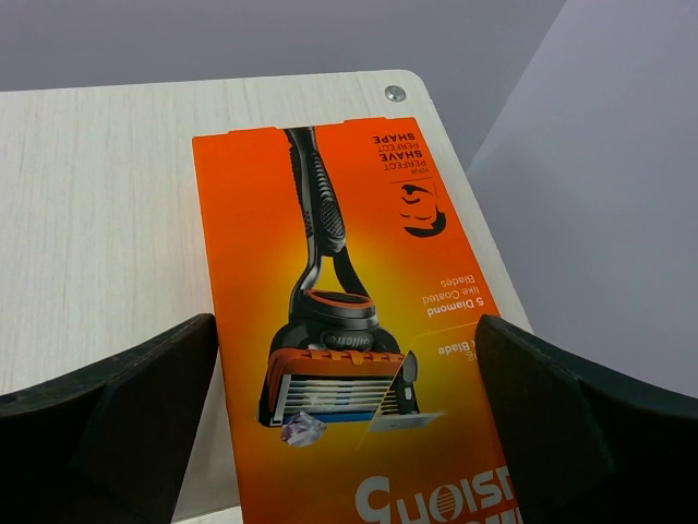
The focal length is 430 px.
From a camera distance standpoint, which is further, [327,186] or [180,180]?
[180,180]

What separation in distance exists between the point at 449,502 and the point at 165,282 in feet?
0.419

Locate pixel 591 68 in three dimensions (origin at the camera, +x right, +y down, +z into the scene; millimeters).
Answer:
(154, -120, 266)

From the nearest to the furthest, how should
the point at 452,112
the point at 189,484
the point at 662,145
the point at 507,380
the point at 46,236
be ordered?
the point at 507,380 < the point at 189,484 < the point at 46,236 < the point at 662,145 < the point at 452,112

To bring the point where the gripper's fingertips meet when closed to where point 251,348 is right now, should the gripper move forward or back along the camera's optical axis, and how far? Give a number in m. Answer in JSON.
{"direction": "back", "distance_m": 0.020}

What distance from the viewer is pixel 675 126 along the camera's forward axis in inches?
8.83

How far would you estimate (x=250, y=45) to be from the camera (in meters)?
0.255

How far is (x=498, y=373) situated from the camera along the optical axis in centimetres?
12.2

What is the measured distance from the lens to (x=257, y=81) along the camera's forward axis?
0.748ft

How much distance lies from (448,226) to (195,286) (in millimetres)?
101

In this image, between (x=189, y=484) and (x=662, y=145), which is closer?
(x=189, y=484)

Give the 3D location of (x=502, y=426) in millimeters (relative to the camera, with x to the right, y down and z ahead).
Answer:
(44, 47, 121)

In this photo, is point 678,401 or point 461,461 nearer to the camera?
point 678,401

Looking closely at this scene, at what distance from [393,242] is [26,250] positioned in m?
0.144

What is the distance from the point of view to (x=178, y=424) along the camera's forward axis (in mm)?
115

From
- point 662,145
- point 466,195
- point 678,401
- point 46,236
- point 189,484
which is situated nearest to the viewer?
point 678,401

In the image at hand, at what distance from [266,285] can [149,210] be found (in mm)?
80

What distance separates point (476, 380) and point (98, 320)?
0.449 feet

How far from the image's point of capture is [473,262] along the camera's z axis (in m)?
0.152

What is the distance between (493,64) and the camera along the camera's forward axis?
309mm

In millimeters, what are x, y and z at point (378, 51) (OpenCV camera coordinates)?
(21, -136, 279)

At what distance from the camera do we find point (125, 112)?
0.677ft

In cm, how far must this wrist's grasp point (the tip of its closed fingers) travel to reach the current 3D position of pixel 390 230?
3.5

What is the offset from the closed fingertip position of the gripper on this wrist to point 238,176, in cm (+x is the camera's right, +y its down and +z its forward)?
(-3.7, -5.0, 0.8)

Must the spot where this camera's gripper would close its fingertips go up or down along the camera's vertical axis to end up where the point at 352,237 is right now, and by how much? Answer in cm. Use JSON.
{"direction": "up", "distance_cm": 2.7}

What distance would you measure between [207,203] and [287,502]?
9.8cm

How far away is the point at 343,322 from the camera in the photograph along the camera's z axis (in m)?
0.136
